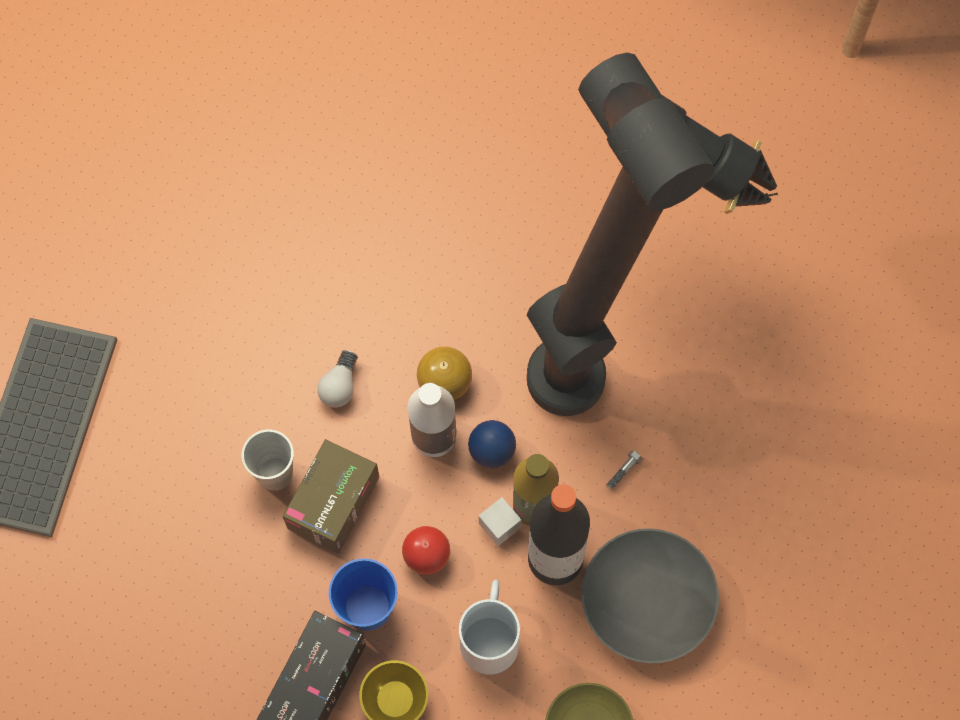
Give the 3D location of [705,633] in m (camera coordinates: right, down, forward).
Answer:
(0.299, 0.363, 2.376)

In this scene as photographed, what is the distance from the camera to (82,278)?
102.63 inches

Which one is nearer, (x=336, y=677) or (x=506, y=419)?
(x=336, y=677)

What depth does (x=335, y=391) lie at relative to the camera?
8.173 feet

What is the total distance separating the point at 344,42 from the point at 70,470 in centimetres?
77.8

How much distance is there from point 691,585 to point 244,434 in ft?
2.154

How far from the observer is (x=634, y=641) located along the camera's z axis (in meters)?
2.403

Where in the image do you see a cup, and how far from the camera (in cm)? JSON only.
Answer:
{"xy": [269, 459], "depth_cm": 250.3}

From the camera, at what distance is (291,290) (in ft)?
8.523

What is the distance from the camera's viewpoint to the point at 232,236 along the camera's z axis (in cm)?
262.9

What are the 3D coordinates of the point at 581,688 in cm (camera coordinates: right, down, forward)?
(13.4, 43.5, 237.1)

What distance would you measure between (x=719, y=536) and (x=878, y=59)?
798 mm

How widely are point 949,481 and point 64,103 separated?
1414 millimetres

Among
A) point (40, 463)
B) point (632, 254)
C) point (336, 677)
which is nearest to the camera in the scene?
point (632, 254)

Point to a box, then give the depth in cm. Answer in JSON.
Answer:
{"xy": [331, 496], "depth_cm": 242.1}

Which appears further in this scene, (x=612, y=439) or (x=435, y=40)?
(x=435, y=40)

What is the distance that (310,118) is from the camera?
2.697m

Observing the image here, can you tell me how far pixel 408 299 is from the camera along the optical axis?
259.2 cm

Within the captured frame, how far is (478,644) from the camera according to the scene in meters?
2.409
